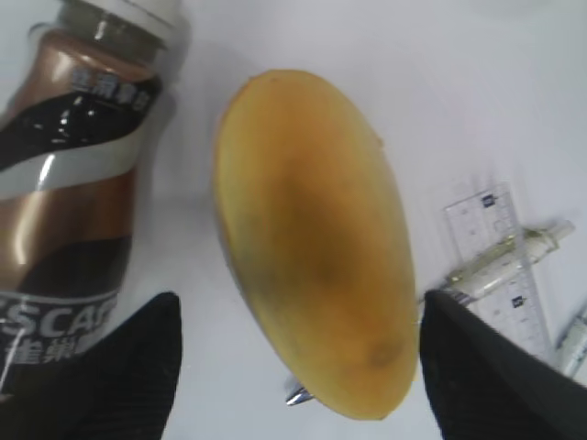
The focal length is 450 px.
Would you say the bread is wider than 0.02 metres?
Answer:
yes
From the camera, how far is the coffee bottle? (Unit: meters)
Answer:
0.125
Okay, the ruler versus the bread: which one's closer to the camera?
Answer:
bread
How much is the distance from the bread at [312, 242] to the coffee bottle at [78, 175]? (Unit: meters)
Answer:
0.067
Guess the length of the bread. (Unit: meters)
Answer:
0.111
